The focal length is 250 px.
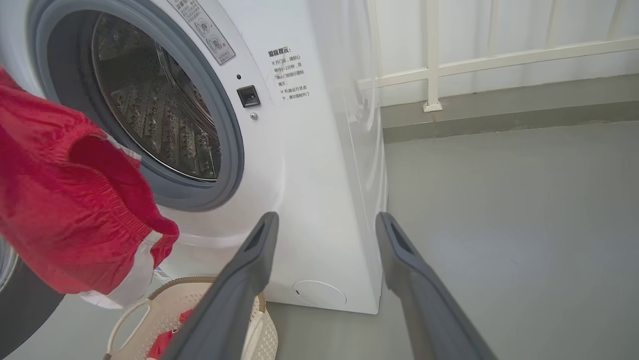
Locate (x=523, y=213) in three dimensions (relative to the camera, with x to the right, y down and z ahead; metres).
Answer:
(0.467, 0.079, 0.551)

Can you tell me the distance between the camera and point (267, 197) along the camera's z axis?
0.33 metres

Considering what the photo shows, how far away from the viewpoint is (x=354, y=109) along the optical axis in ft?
0.98

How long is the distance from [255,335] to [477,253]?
459 mm

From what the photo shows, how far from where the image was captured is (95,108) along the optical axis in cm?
38.7

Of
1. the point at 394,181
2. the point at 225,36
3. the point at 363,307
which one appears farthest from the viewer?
the point at 394,181

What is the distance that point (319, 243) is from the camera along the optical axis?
33.9cm

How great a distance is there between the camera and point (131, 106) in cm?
47.5

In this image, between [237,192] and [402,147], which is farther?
[402,147]

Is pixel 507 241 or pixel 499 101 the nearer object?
pixel 507 241

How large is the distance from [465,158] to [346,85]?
2.095ft

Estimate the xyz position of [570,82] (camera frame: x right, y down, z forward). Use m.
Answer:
(0.872, -0.337, 0.808)

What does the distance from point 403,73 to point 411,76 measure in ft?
0.09

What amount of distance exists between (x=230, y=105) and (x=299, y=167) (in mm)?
101

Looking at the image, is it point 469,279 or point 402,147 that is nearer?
point 469,279

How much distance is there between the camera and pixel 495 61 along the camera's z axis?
0.77 m

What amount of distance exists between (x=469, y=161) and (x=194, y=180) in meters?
0.74

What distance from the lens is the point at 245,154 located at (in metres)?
0.30

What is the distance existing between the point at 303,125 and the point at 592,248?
23.95 inches

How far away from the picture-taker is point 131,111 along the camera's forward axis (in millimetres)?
472

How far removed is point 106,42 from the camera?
1.450ft

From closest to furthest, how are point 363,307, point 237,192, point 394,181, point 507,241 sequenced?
point 237,192 → point 363,307 → point 507,241 → point 394,181

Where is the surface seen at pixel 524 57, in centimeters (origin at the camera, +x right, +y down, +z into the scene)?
(64.2, -38.2, 74.3)
